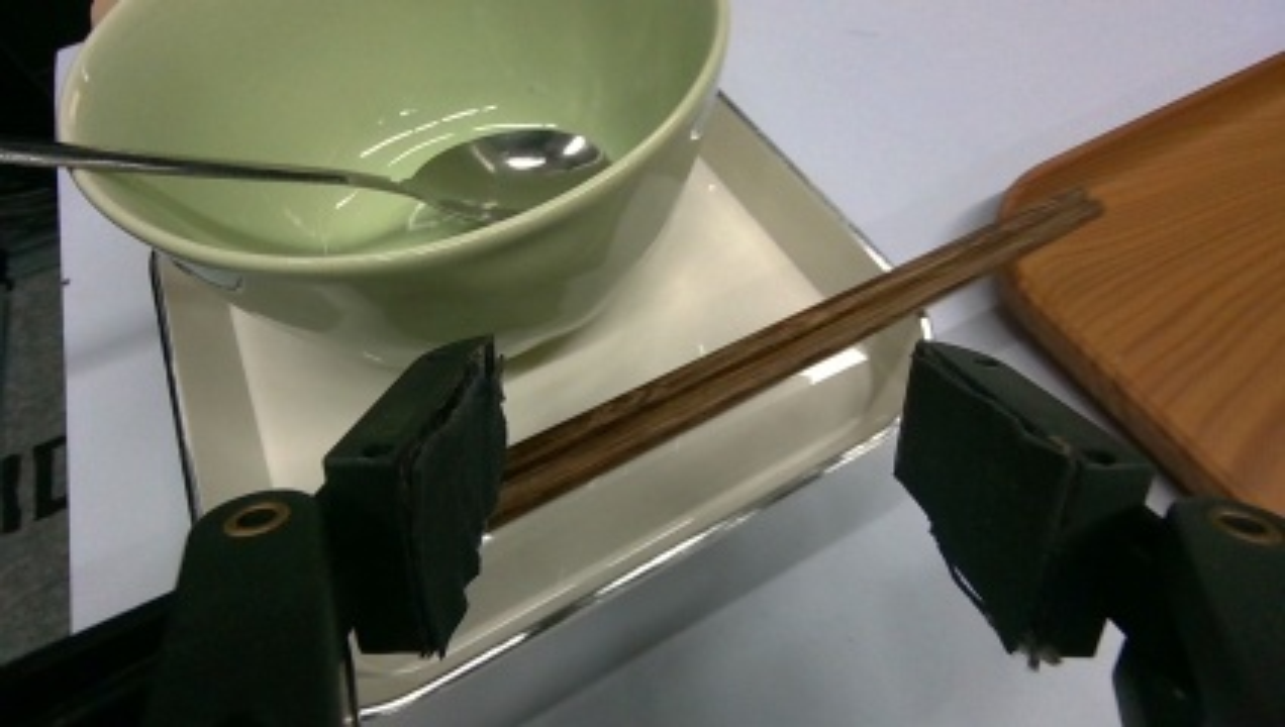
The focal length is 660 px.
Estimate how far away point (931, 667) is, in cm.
11.7
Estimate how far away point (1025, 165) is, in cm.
18.2
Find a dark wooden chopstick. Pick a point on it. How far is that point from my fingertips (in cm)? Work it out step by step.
Where the fingertips would meet: at (702, 402), depth ≈ 11.2 cm
Dark wooden chopstick: at (653, 413), depth ≈ 12.3 cm
Ahead = object depth − fingertip depth = 12.3 − 11.2 = 1.1 cm
Right of the fingertips ≈ -0.8 cm
Down from the fingertips ≈ 0.3 cm
Straight-line distance = √(ahead² + right² + down²) = √(1.1² + (-0.8)² + 0.3²) = 1.4 cm
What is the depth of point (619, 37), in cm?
15.8
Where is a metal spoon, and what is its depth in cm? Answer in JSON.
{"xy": [516, 168], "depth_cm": 15.3}
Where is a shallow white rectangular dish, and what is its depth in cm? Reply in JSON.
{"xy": [762, 249], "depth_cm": 16.9}
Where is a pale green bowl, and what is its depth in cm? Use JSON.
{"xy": [295, 83], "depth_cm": 15.7}
